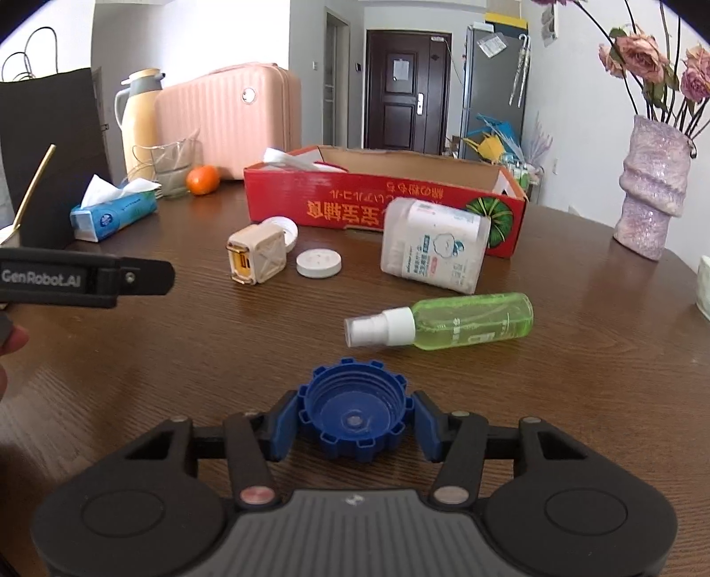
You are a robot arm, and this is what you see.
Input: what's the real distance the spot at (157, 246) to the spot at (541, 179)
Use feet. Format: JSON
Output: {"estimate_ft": 7}
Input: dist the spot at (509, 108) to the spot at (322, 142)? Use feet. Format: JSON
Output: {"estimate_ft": 7}
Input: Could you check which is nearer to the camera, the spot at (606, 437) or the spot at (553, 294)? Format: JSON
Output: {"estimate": "spot at (606, 437)"}
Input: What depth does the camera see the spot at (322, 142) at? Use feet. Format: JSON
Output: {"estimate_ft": 11}
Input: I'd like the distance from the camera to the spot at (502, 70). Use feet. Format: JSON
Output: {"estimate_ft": 7}
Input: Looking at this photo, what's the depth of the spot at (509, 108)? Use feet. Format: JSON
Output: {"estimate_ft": 7}
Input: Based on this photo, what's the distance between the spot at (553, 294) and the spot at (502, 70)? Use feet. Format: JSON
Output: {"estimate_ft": 10}
